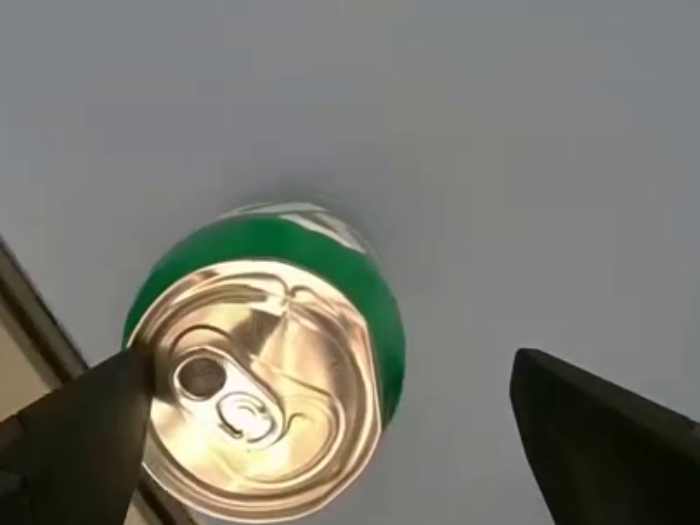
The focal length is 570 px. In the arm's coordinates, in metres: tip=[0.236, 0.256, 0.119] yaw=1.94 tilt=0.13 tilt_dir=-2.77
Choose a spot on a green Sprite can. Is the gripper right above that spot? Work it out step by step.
Green Sprite can: pixel (265, 319)
Going straight down, the gripper lands at: (337, 374)
Error right in the image ~ -0.014 m
Error up in the image ~ 0.012 m
Image right, in the arm's axes = (cos(yaw), sin(yaw)) = (cos(1.94), sin(1.94)) = (-0.361, 0.933)
Image up, in the arm's axes = (-sin(yaw), cos(yaw)) = (-0.933, -0.361)
Move = error right * image right + error up * image up = -0.014 * (-0.361, 0.933) + 0.012 * (-0.933, -0.361) = (-0.006, -0.017) m
Goal = tip + move = (0.236, 0.256) + (-0.006, -0.017) = (0.230, 0.239) m
Length of the move = sqrt((-0.006)**2 + (-0.017)**2) = 0.018 m
Lined up (within 0.02 m)? 0.018 < 0.02, so yes
